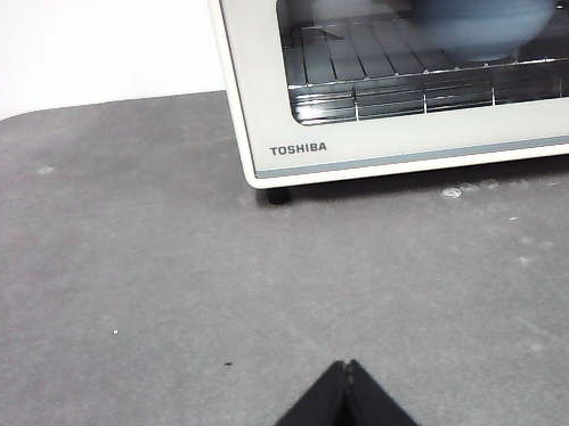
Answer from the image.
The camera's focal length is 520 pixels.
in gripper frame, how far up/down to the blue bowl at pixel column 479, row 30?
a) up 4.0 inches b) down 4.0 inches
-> a
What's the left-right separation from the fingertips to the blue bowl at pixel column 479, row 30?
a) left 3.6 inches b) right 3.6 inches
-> b
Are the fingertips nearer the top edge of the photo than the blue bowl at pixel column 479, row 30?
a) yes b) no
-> b
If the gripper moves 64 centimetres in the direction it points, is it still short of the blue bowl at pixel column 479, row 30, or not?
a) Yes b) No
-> b
